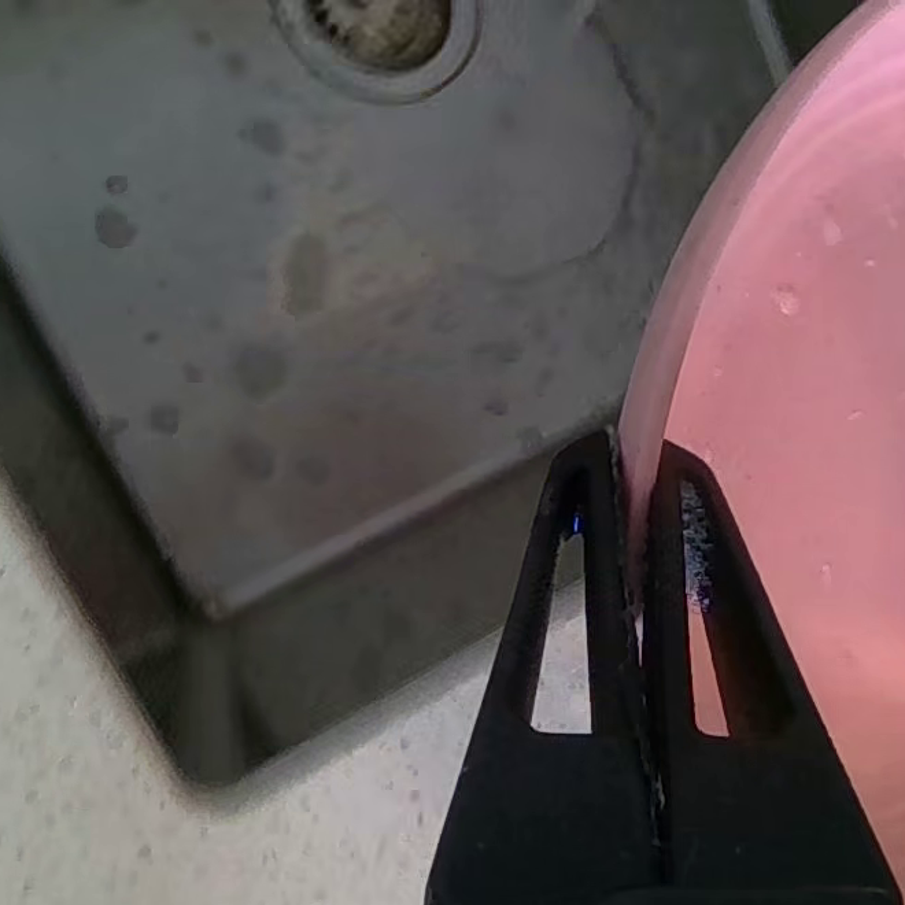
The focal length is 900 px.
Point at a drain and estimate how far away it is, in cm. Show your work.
Position in the image: (385, 50)
Opposite edges: (294, 51), (472, 51)
Span in pixels = 472 − 294 = 178 px
Real span ≈ 10.2 cm
Depth = focal length × real span ÷ span in pixels = 900 × 10.2 ÷ 178 = 51.6 cm
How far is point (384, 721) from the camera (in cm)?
29.6
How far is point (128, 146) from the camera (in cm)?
44.7
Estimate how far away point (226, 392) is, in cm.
47.1
